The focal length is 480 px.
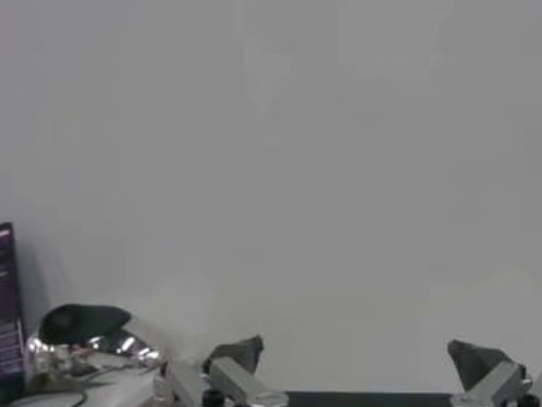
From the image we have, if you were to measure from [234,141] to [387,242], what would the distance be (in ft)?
0.876

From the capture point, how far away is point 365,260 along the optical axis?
2.191 ft

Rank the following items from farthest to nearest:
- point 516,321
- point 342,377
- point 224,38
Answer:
point 224,38
point 342,377
point 516,321

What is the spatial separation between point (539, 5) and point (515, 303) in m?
0.407

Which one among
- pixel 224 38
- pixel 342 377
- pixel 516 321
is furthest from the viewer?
pixel 224 38

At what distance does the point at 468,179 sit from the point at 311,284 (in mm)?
267

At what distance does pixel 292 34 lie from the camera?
70.5cm

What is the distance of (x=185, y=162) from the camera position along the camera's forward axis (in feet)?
2.441

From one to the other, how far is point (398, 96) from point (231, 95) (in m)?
0.244

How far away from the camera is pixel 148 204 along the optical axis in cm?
75.7

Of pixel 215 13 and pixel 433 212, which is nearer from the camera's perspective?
pixel 433 212

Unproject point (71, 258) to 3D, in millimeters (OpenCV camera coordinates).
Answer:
(-306, 86, 788)

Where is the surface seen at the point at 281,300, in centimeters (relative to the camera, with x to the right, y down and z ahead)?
(1.6, 14.1, 69.8)

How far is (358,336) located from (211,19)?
0.510 meters

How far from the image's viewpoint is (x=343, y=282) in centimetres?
67.5

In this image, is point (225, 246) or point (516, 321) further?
point (225, 246)

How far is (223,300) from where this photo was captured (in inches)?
28.41

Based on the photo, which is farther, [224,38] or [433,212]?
[224,38]

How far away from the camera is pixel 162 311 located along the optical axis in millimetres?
746

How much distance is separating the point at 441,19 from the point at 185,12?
37.4cm

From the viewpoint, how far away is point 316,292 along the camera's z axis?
0.685 metres

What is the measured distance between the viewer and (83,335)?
2.243 feet

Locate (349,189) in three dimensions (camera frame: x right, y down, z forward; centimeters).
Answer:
(11.3, -1.9, 67.7)
